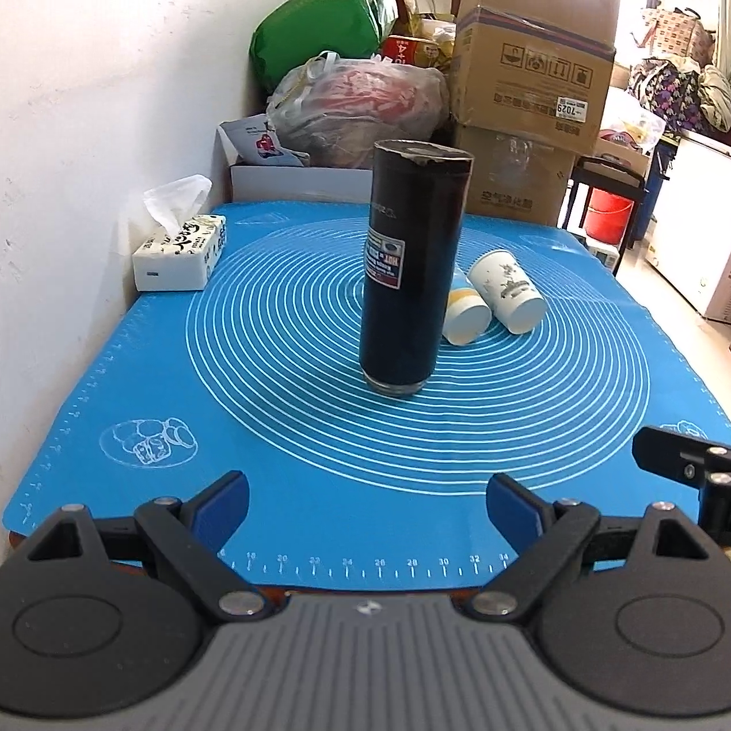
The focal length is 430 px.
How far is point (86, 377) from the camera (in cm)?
33.2
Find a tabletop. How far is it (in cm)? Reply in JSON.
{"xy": [311, 490], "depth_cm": 27.2}
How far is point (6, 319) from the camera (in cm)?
24.3
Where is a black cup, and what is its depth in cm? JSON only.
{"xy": [412, 271], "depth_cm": 27.3}
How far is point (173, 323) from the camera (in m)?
0.407
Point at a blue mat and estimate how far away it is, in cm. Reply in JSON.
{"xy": [311, 461], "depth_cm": 29.1}
